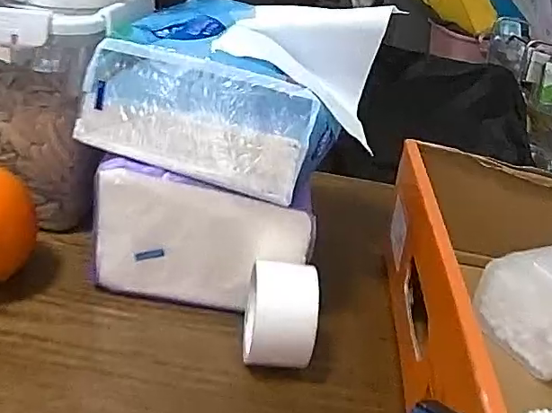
length (the small white roll near (x=283, y=306)): 4 centimeters.
object width the small white roll near (x=283, y=306): 3 centimeters.
